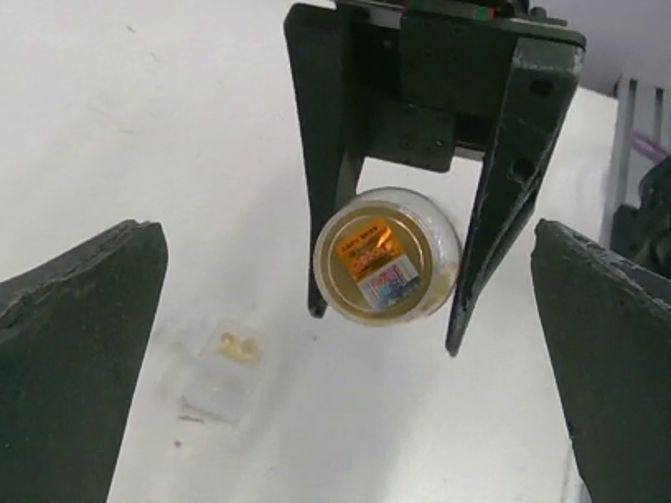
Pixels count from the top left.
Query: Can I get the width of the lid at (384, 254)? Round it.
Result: A gripper closing on the lid at (384, 254) needs an opening of about 0.04 m.
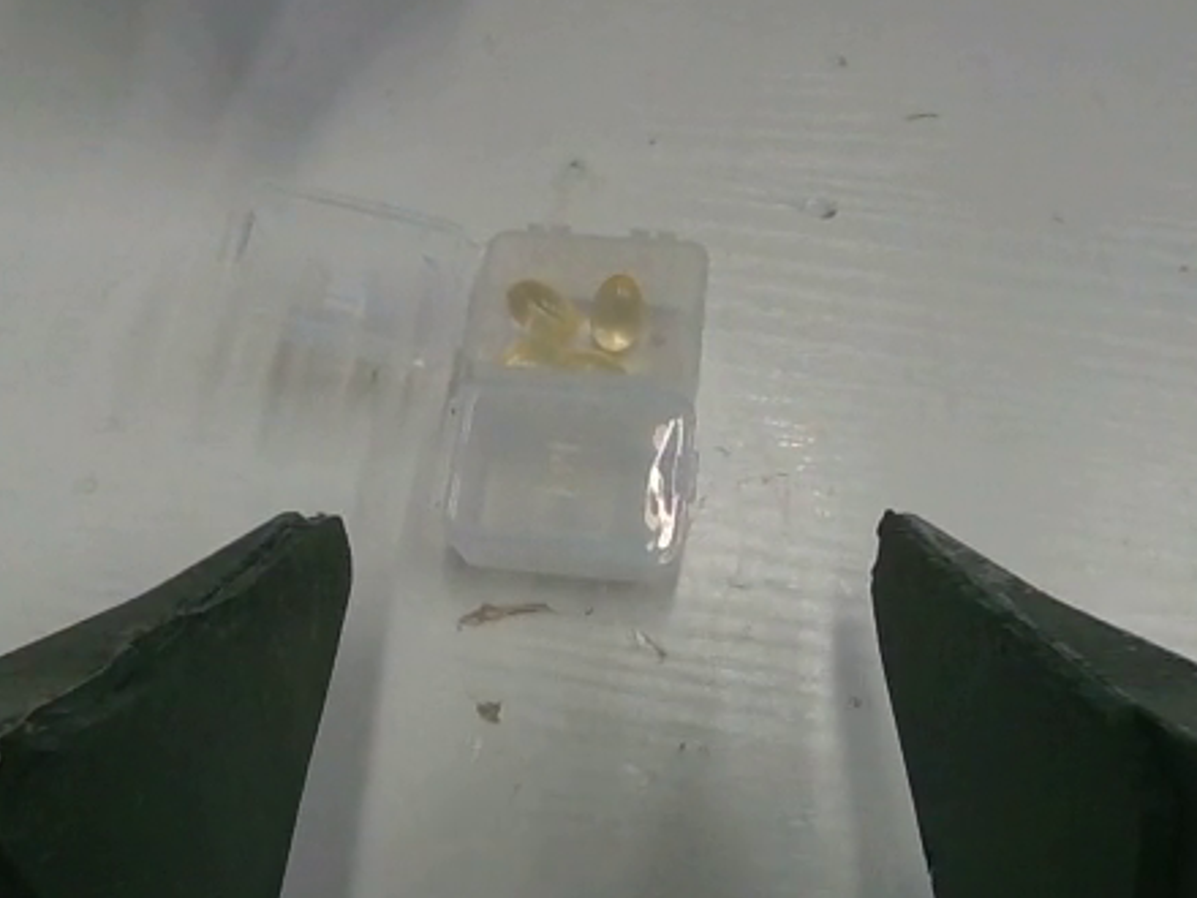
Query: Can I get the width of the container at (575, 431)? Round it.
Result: A gripper closing on the container at (575, 431) needs an opening of about 0.05 m.
